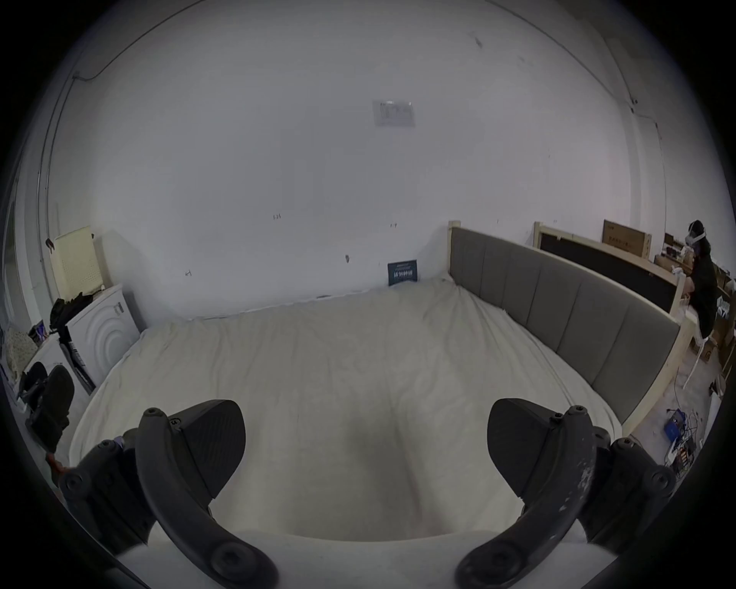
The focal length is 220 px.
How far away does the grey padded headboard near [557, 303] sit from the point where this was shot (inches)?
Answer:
Roughly 19.4in from the viewpoint.
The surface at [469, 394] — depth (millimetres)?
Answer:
Its depth is about 492mm.
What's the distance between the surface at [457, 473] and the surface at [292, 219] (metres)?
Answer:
Just about 1.185m.
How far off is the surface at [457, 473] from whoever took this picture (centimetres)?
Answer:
Depth: 31.7cm.
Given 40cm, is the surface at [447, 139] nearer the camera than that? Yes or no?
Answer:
no
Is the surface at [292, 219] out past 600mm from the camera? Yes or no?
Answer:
yes
